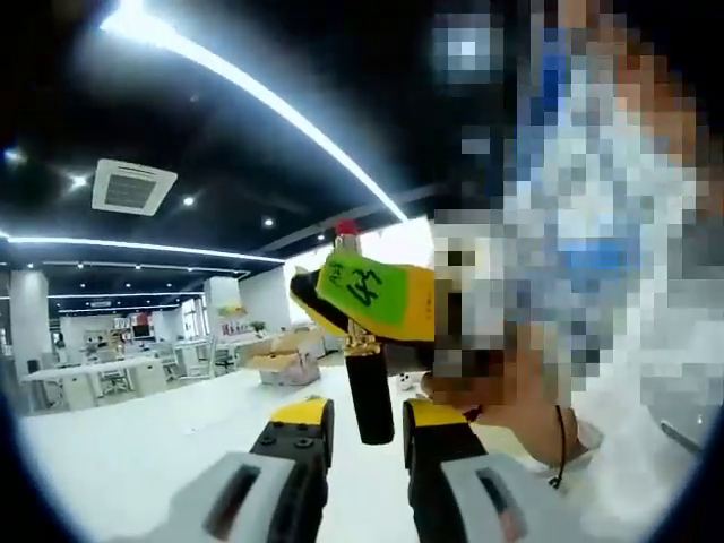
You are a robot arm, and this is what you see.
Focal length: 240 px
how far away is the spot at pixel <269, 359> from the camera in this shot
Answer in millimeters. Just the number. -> 823
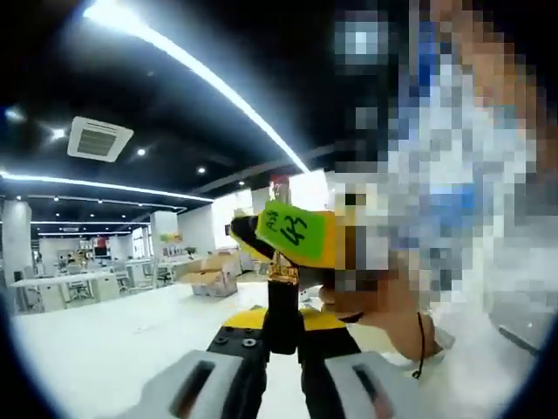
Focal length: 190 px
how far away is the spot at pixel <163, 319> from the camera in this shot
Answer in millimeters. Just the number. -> 527
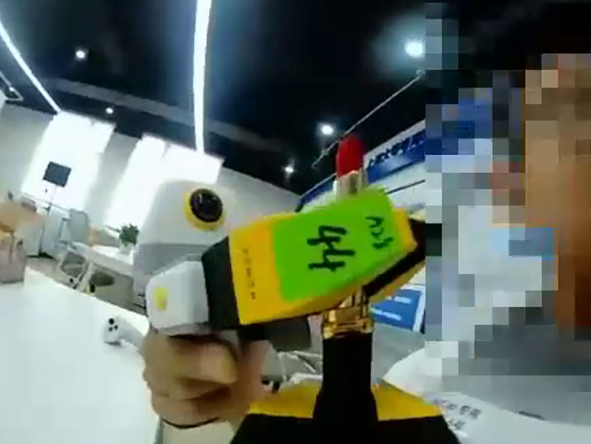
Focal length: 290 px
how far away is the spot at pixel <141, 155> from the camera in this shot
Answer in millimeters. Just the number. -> 4813
